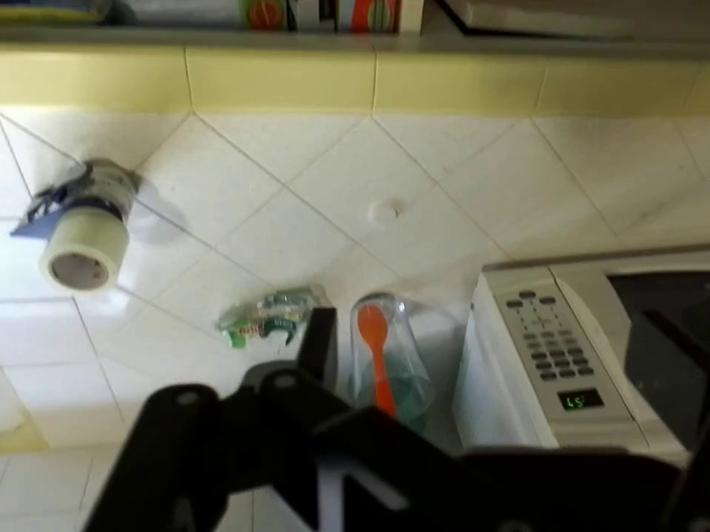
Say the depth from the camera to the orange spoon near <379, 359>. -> ~60.7 cm
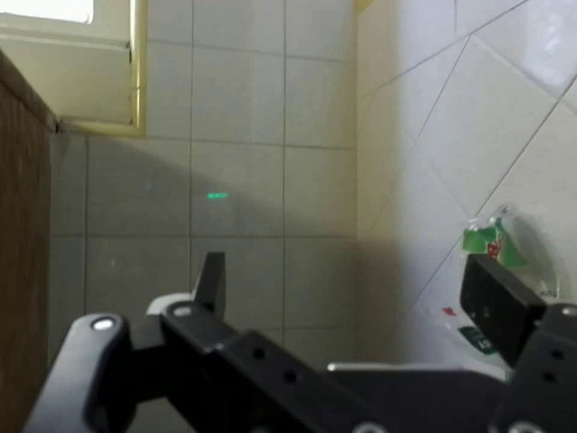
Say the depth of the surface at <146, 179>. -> ~47.0 cm
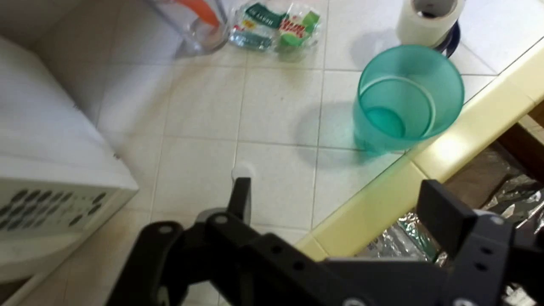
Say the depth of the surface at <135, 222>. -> ~42.9 cm
